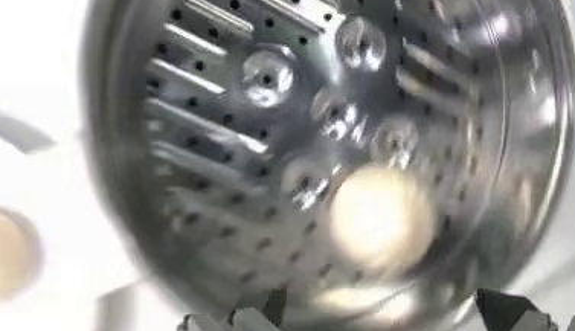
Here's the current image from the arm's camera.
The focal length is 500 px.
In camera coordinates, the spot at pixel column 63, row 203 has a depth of 18.0in.
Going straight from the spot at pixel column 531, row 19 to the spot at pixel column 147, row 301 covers 15.9in.
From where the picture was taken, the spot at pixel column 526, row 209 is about 12.8in away.
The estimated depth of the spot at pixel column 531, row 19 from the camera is 13.6in.
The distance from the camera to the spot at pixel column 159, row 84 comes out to 13.4in.
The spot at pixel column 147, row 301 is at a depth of 18.8in.
